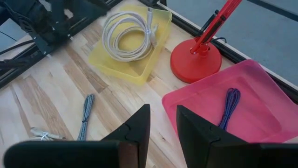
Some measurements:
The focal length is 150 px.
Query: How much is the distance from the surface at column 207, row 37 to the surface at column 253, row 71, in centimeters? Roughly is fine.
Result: Approximately 15cm.
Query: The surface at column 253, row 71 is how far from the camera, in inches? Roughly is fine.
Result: Its depth is about 15in.
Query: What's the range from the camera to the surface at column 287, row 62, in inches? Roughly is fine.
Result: Roughly 51in.
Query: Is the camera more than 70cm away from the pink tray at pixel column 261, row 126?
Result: No
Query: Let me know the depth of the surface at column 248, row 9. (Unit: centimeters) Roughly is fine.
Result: The depth is 163cm.
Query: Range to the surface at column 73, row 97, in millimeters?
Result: 487mm from the camera.
